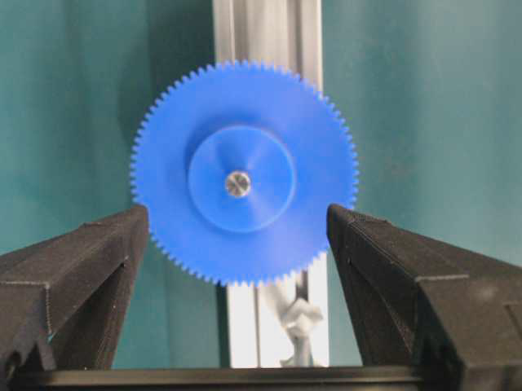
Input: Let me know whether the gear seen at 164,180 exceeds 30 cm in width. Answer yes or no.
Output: No.
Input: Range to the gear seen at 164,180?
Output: 27.9 cm from the camera.
